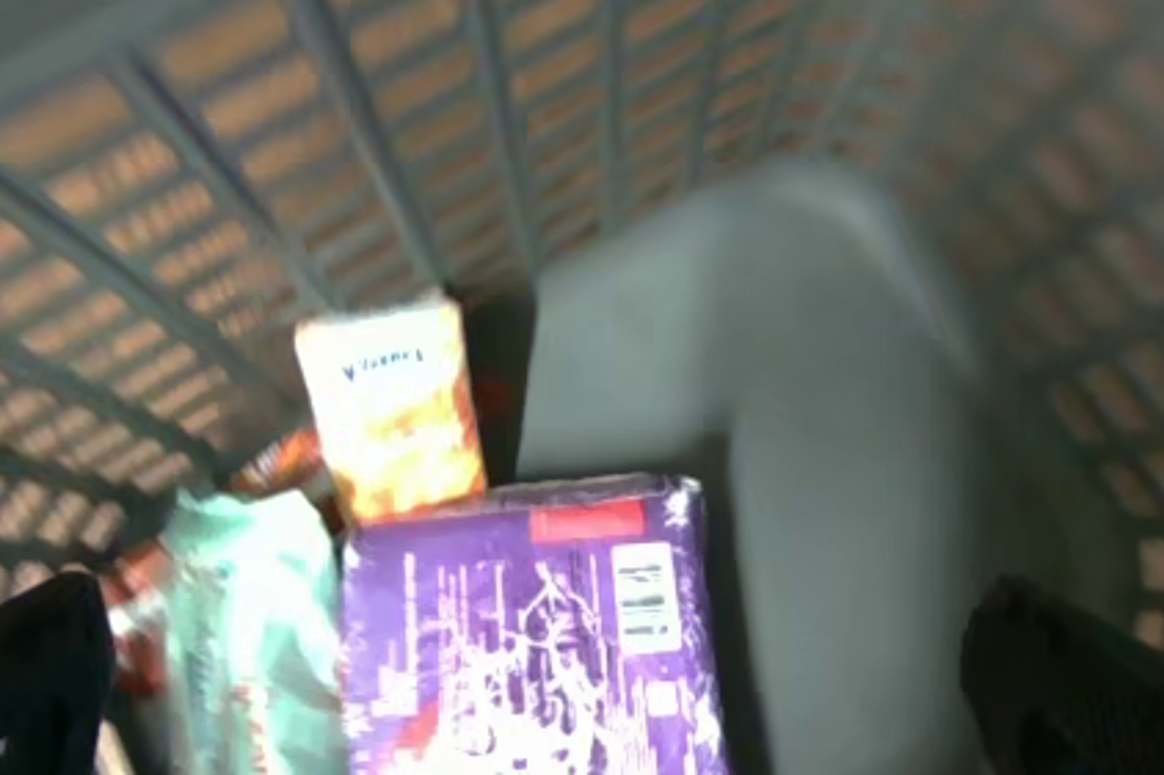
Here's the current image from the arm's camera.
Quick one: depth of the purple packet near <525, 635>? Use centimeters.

~28.4 centimeters.

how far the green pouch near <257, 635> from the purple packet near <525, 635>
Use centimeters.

~9.1 centimeters.

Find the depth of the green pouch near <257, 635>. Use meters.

~0.297 meters.

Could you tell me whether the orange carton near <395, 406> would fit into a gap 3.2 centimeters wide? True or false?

False.

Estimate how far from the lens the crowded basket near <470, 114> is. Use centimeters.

~24.3 centimeters.

